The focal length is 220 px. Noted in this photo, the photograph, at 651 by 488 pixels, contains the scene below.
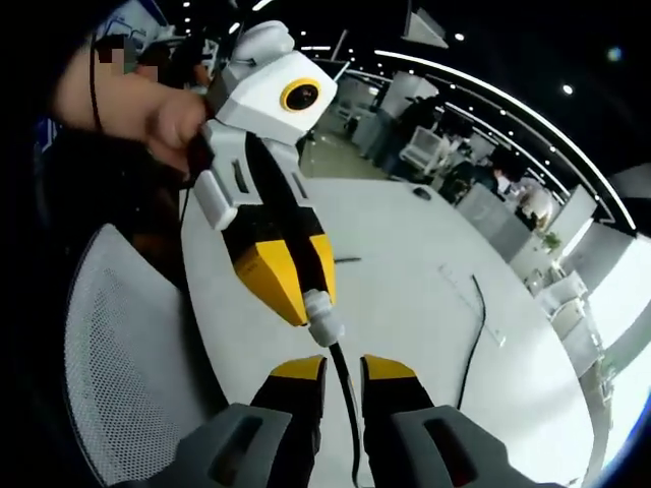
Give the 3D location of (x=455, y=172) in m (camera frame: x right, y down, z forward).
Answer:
(1.428, -0.948, 2.160)

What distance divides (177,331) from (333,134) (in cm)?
456.5

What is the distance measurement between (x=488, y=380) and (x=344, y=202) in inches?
24.47

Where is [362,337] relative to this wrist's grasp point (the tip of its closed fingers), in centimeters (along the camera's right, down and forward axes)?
(4.1, 8.0, 21.0)

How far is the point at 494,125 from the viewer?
3.076m

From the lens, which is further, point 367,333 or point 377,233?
point 377,233

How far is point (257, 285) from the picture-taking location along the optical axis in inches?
4.02

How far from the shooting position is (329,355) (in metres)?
0.294

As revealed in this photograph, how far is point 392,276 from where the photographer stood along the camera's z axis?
469 mm

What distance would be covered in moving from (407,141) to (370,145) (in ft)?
2.745

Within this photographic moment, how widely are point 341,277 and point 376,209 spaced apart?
1.092 ft

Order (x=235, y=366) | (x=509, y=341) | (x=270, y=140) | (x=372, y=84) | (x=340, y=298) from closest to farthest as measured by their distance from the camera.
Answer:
(x=270, y=140) < (x=235, y=366) < (x=340, y=298) < (x=509, y=341) < (x=372, y=84)

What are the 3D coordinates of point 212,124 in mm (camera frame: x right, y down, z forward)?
(-74, -76, 97)

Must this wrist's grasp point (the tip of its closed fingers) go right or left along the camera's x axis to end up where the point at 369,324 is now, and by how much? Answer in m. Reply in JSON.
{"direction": "right", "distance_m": 0.056}

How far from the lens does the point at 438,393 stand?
0.289 metres

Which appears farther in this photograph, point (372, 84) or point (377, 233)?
point (372, 84)

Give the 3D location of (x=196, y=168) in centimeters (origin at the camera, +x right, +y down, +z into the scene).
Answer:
(-7.9, -4.7, 9.7)

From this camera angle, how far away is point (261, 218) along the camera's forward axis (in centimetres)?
10.6

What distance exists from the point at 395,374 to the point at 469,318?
510mm

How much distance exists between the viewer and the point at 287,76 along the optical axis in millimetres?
94

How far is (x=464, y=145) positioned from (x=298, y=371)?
441.9 centimetres

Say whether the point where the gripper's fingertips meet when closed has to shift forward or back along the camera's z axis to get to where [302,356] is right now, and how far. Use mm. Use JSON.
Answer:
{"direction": "forward", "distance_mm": 155}

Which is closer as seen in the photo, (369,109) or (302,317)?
(302,317)

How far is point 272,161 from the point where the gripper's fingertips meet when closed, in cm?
13.5

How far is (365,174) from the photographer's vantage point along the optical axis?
301.0 cm

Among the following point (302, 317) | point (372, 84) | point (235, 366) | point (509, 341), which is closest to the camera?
point (302, 317)

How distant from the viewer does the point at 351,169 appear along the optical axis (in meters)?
2.968
